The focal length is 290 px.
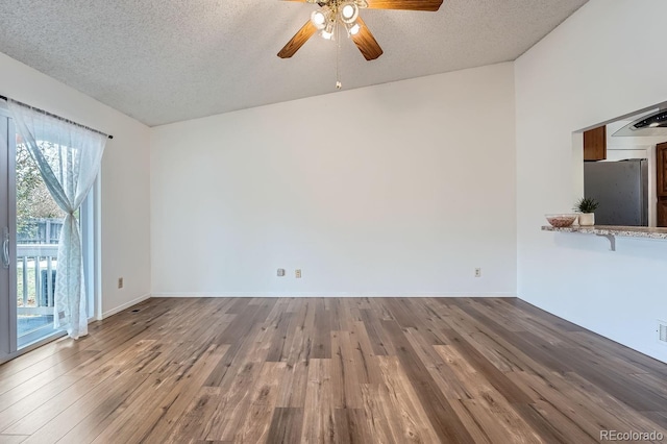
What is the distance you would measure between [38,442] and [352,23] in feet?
10.2

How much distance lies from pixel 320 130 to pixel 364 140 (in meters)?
0.65

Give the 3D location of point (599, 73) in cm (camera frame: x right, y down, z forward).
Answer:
(253, -141, 278)

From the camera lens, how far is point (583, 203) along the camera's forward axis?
2.89m

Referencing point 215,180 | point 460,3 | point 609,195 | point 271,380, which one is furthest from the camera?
point 215,180

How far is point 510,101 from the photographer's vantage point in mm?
4117

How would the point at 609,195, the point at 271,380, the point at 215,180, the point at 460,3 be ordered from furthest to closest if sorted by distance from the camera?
the point at 215,180 > the point at 609,195 > the point at 460,3 > the point at 271,380

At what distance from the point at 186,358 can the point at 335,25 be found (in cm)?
295

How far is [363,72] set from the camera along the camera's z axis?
3760mm

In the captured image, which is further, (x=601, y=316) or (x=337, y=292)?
(x=337, y=292)

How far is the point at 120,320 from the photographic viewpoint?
11.0 ft

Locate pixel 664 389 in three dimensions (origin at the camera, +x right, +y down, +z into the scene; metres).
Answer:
(2.19, 1.11, 1.94)

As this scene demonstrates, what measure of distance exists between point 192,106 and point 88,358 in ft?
9.92

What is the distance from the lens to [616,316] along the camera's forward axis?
268cm

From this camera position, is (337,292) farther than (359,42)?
Yes

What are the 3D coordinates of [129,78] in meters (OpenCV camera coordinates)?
(-2.08, -1.46, 2.99)

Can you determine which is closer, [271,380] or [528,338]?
[271,380]

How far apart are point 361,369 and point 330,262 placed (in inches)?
83.5

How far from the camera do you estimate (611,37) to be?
2.65 m

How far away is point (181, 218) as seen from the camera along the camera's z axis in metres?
4.31

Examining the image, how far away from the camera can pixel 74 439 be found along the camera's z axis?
1.53m

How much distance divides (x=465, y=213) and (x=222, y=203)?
3.51 metres

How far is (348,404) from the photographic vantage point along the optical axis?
5.86 ft
